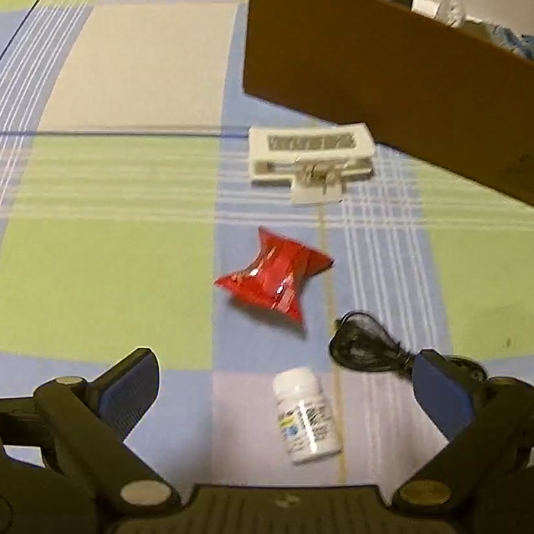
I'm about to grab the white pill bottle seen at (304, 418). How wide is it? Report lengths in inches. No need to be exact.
1
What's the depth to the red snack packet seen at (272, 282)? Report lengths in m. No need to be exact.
0.26
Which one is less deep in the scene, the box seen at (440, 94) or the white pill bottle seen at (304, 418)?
white pill bottle
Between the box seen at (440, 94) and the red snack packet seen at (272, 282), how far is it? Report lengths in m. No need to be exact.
0.17
